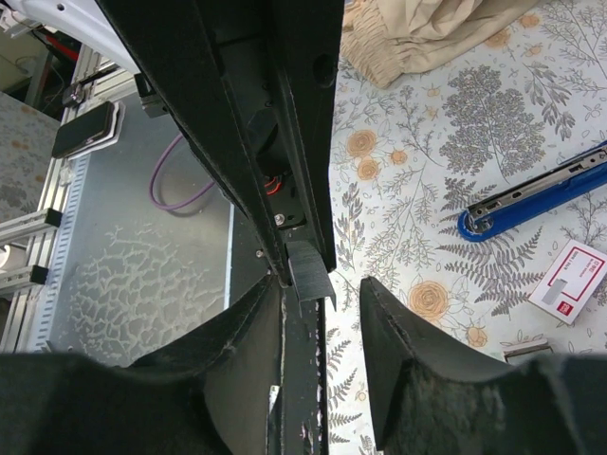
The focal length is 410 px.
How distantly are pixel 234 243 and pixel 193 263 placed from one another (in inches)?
2.75

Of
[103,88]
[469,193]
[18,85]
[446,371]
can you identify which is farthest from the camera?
[18,85]

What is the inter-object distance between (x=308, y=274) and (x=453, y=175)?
346mm

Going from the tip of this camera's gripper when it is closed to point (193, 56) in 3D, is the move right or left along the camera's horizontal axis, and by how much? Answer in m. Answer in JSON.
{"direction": "left", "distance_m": 0.035}

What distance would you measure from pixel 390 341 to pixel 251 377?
0.099ft

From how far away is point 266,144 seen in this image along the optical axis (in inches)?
19.53

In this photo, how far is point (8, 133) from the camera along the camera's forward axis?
202.6 cm

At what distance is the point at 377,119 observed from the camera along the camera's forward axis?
0.52 metres

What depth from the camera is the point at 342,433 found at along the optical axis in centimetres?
40.0

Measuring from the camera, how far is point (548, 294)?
0.35 meters

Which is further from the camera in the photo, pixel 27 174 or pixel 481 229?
pixel 27 174

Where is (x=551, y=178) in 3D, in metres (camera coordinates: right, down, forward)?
(0.232, -0.046, 0.372)

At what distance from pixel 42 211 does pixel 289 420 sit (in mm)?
597

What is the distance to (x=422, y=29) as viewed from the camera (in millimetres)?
473

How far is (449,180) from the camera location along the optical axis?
44.3 centimetres

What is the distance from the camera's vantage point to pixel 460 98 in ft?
1.55

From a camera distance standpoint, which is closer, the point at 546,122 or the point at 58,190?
the point at 546,122

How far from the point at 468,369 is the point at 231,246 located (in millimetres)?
520

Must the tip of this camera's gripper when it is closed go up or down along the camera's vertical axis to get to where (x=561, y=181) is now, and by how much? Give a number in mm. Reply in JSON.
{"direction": "up", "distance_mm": 62}

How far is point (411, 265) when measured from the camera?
0.43 m

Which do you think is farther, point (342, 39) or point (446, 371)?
point (342, 39)

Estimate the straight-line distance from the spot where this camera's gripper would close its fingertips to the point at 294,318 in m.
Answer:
0.33

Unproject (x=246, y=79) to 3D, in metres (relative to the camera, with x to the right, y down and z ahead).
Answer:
(-0.021, -0.054, 0.150)

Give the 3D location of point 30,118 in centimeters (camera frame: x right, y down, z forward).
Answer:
(-139.2, -55.9, 214.7)

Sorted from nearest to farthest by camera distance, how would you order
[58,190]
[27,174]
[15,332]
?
[15,332] → [58,190] → [27,174]

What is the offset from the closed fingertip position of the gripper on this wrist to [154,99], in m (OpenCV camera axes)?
(-0.067, -0.073, 0.023)

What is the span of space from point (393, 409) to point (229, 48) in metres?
0.12
